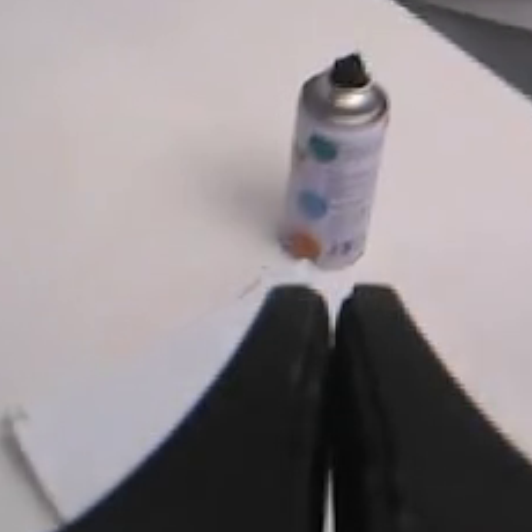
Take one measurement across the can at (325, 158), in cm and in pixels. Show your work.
Real span ≈ 5.5 cm
Edge pixels: (293, 154), (378, 166)
Span in the image = sqrt((378 - 293)^2 + (166 - 154)^2) = 86 px
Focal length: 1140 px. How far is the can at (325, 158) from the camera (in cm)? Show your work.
Depth = focal length * real span / span in the image = 1140 * 5.5 / 86 = 72.9 cm
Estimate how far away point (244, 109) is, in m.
0.90
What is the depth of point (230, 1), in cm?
102.1
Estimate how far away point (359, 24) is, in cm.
101.2
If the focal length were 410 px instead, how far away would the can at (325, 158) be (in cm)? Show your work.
Depth = focal length * real span / span in the image = 410 * 5.5 / 86 = 26.2 cm
